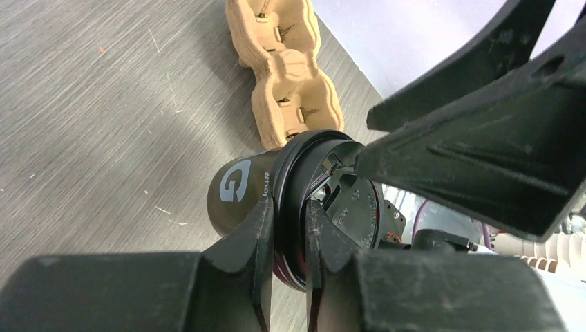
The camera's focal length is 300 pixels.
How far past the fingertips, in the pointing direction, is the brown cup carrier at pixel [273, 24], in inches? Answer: Looks like 12.1 inches.
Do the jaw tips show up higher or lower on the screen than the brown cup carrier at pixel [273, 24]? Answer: The jaw tips are lower in the 2D image.
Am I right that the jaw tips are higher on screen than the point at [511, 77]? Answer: No.
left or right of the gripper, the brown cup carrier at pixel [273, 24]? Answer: Hmm, left.
